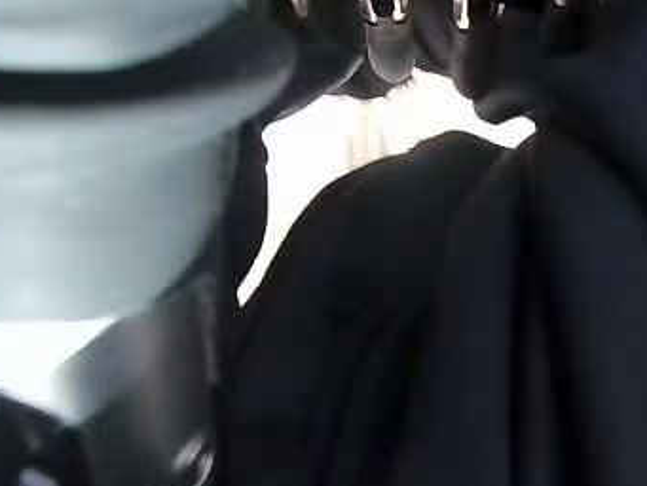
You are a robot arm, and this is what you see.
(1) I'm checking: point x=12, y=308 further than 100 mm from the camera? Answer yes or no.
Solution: No.
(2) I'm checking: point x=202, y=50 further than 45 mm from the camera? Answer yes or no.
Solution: Yes.
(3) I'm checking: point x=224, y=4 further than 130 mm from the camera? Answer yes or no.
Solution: No.
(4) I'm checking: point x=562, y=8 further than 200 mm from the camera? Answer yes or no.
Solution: No.
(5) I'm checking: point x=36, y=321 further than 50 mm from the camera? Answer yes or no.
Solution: Yes.
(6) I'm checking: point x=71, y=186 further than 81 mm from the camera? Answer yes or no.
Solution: No.
